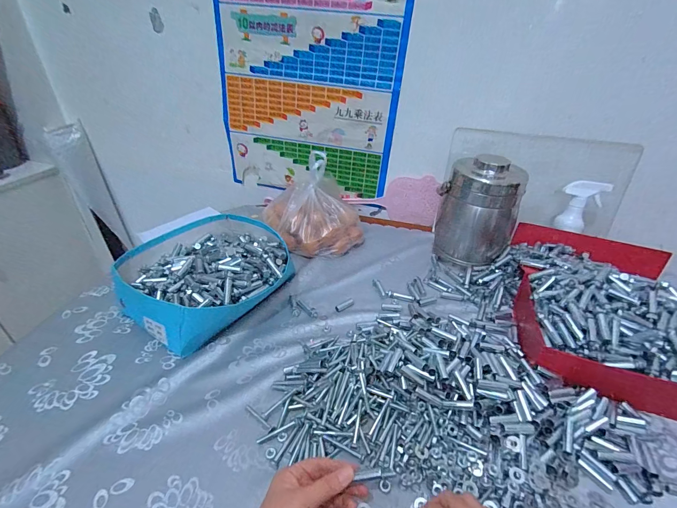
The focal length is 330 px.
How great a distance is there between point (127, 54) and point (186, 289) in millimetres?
813

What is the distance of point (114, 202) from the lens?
121.0 cm

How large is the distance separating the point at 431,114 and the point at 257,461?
29.97 inches

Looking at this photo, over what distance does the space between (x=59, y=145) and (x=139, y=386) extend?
968 mm

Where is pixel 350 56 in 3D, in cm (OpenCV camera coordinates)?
(2.8, -45.2, 75.1)

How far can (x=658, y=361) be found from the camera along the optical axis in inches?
17.71

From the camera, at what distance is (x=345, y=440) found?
41.8cm

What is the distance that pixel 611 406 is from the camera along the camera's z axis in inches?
17.83

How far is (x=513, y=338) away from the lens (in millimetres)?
573

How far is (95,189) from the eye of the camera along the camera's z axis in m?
1.152

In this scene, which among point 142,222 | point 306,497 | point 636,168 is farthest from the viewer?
point 142,222

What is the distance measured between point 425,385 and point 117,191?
125.7 cm

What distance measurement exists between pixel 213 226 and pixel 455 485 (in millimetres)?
636

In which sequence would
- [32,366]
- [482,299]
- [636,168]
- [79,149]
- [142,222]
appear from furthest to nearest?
1. [142,222]
2. [79,149]
3. [636,168]
4. [482,299]
5. [32,366]

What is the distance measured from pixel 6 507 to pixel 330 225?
0.615 m

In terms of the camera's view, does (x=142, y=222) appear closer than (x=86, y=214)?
No

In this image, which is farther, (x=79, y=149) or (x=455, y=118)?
(x=79, y=149)

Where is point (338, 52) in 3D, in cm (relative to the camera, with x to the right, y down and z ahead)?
(0.1, -46.4, 75.2)

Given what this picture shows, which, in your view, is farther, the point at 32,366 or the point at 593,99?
the point at 593,99

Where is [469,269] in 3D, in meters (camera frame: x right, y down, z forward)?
(0.282, 0.033, 0.706)

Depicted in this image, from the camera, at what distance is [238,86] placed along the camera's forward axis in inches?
33.46

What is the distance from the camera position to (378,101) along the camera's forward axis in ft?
2.567

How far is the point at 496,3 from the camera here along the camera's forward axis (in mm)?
644
